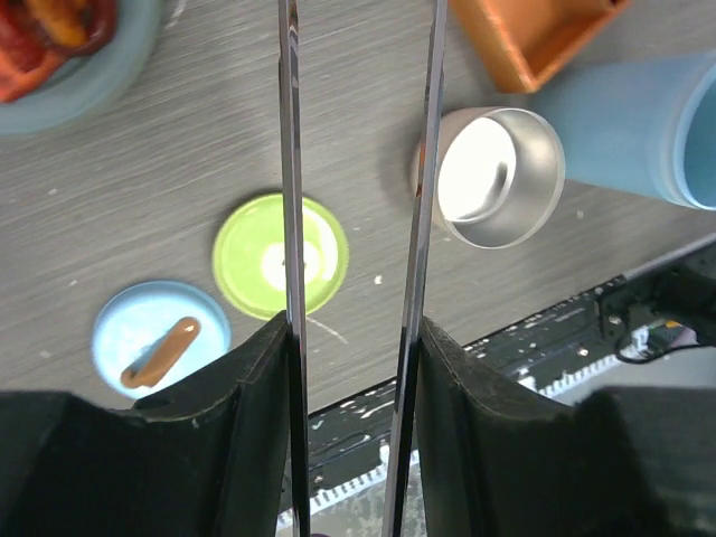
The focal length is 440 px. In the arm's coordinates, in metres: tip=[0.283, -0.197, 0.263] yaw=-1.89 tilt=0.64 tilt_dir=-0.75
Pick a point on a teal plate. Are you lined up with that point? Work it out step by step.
Teal plate: pixel (87, 83)
Going straight down, the gripper lands at: (271, 208)
Gap right in the image ≈ -0.119 m
Gap up in the image ≈ 0.091 m
Image right, in the arm's axes = (cos(yaw), sin(yaw)) = (cos(-1.89), sin(-1.89)) = (-0.314, -0.949)
Image up, in the arm's axes = (-sin(yaw), cos(yaw)) = (0.949, -0.314)
Move = gap right × image right + gap up × image up = -0.119 × (-0.314, -0.949) + 0.091 × (0.949, -0.314) = (0.124, 0.084) m
Goal = tip + move = (0.283, -0.197) + (0.124, 0.084) = (0.407, -0.113) m
Length of the move = √(0.124² + 0.084²) = 0.150 m
Lined up (within 0.02 m)? 0.150 ≥ 0.02, so no
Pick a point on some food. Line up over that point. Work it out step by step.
Food: pixel (43, 33)
Going straight down, the gripper lands at: (271, 208)
Gap right in the image ≈ -0.133 m
Gap up in the image ≈ 0.116 m
Image right, in the arm's axes = (cos(yaw), sin(yaw)) = (cos(-1.89), sin(-1.89)) = (-0.314, -0.949)
Image up, in the arm's axes = (-sin(yaw), cos(yaw)) = (0.949, -0.314)
Move = gap right × image right + gap up × image up = -0.133 × (-0.314, -0.949) + 0.116 × (0.949, -0.314) = (0.152, 0.090) m
Goal = tip + move = (0.283, -0.197) + (0.152, 0.090) = (0.435, -0.107) m
Length of the move = √(0.152² + 0.090²) = 0.177 m
Lined up already (within 0.02 m)? 0.177 ≥ 0.02, so no
